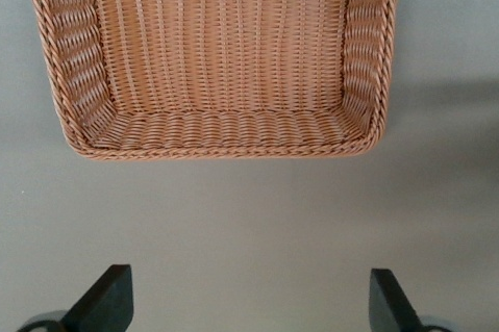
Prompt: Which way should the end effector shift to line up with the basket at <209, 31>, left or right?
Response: Left.

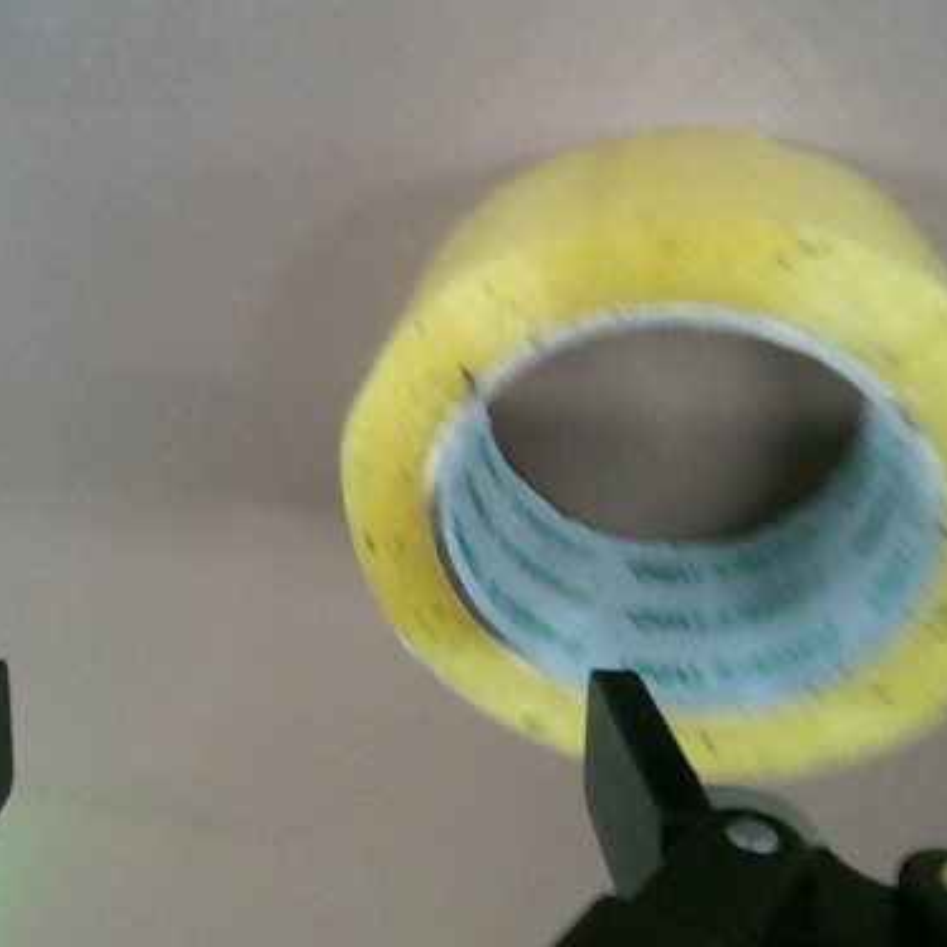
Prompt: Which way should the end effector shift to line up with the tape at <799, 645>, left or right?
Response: Right.

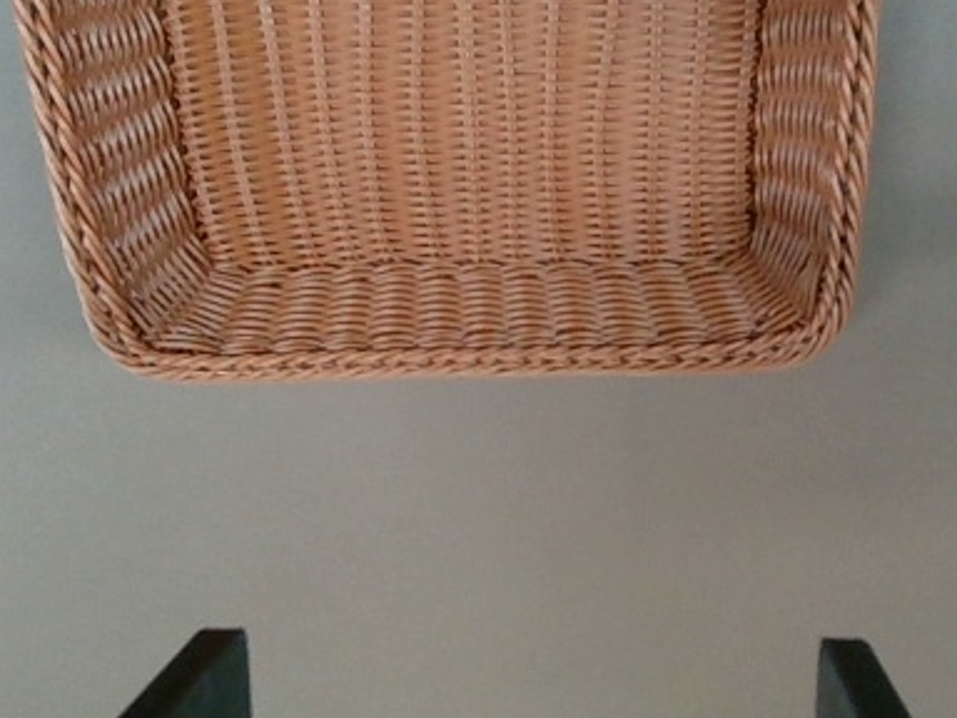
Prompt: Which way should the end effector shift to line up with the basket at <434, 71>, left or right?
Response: Left.

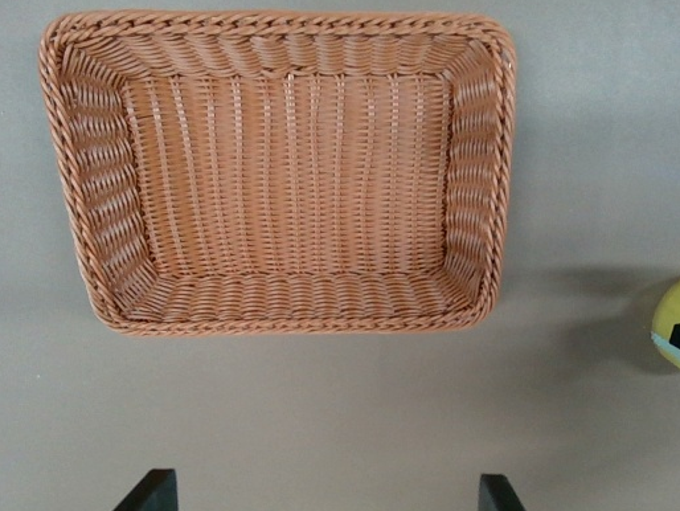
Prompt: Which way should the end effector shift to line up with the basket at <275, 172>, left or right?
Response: Left.

